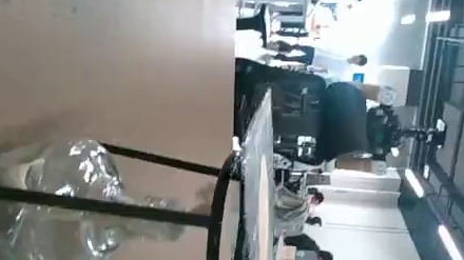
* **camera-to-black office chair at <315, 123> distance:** 1888mm
